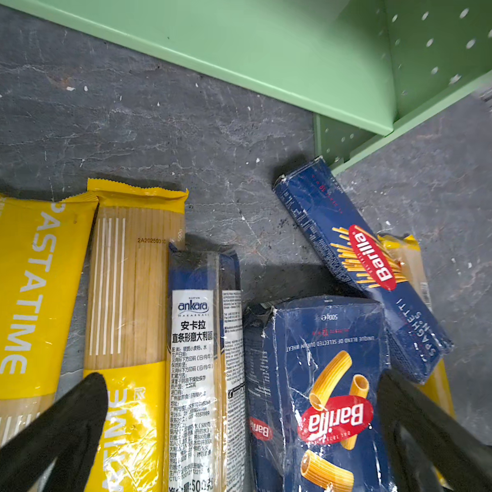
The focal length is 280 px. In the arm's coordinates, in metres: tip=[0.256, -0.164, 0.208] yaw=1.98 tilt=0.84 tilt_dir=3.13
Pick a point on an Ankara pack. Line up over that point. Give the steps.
Ankara pack: pixel (195, 341)
Going straight down, the gripper lands at: (166, 349)
Offset right in the picture ≈ 0.023 m
Offset up in the picture ≈ 0.006 m
Picture right, in the arm's axes = (cos(yaw), sin(yaw)) = (cos(1.98), sin(1.98)) = (-0.398, 0.917)
Picture up, in the arm's axes = (-sin(yaw), cos(yaw)) = (-0.917, -0.398)
Move = offset right * picture right + offset up * picture up = 0.023 * (-0.398, 0.917) + 0.006 * (-0.917, -0.398) = (-0.015, 0.019) m
New position = tip + move = (0.256, -0.164) + (-0.015, 0.019) = (0.241, -0.145) m
Distance to move = sqrt((-0.015)^2 + 0.019^2) = 0.024 m
Already lined up (within 0.02 m)? 0.024 >= 0.02, so no
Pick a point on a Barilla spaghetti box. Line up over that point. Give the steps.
Barilla spaghetti box: pixel (361, 263)
Going straight down, the gripper lands at: (166, 349)
Offset right in the picture ≈ 0.211 m
Offset up in the picture ≈ 0.080 m
Picture right, in the arm's axes = (cos(yaw), sin(yaw)) = (cos(1.98), sin(1.98)) = (-0.398, 0.917)
Picture up, in the arm's axes = (-sin(yaw), cos(yaw)) = (-0.917, -0.398)
Move = offset right * picture right + offset up * picture up = 0.211 * (-0.398, 0.917) + 0.080 * (-0.917, -0.398) = (-0.157, 0.162) m
New position = tip + move = (0.256, -0.164) + (-0.157, 0.162) = (0.099, -0.002) m
Distance to move = sqrt((-0.157)^2 + 0.162^2) = 0.226 m
Already lined up (within 0.02 m)? 0.226 >= 0.02, so no
